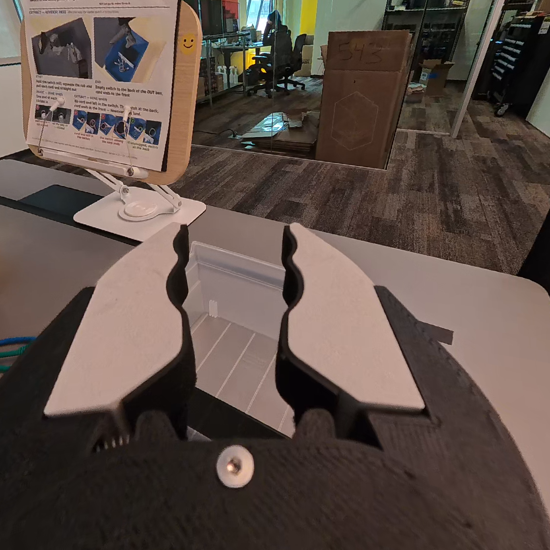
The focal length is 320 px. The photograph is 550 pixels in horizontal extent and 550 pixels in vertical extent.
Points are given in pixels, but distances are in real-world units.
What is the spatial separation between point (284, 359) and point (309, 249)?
0.148 feet

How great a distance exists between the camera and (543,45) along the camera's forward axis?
11.695 feet

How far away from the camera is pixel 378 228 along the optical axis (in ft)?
6.447

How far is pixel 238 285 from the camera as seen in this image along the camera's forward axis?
375 millimetres

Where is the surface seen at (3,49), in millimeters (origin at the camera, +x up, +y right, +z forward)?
(1969, -2366, 2363)

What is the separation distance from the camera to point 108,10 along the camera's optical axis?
380 mm

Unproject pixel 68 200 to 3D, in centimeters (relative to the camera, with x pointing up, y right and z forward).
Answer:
(16.1, -44.7, 63.3)

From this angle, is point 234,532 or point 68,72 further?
point 68,72

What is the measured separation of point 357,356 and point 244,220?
0.547 meters

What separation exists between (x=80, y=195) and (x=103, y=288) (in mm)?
708

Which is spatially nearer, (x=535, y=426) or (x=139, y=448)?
(x=139, y=448)

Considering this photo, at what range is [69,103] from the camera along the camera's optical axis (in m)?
0.443

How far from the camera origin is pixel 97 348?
0.237ft

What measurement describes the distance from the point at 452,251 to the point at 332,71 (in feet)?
5.141

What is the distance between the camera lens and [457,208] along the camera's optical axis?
2.201 m

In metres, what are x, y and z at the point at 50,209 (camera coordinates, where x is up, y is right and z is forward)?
(0.134, -0.461, 0.600)

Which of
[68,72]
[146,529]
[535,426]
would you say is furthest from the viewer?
[68,72]

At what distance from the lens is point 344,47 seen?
87.04 inches

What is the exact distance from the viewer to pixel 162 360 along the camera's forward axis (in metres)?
0.071

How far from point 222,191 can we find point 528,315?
81.86 inches

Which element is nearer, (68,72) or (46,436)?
(46,436)

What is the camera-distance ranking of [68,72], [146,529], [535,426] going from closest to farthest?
[146,529], [535,426], [68,72]

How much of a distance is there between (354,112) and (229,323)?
2.531 metres
